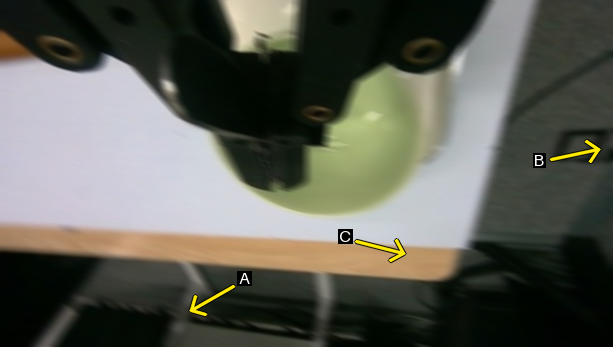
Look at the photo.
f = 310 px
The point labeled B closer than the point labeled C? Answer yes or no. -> no
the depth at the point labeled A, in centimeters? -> approximately 172.9cm
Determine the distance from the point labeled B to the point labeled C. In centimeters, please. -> approximately 87.8cm
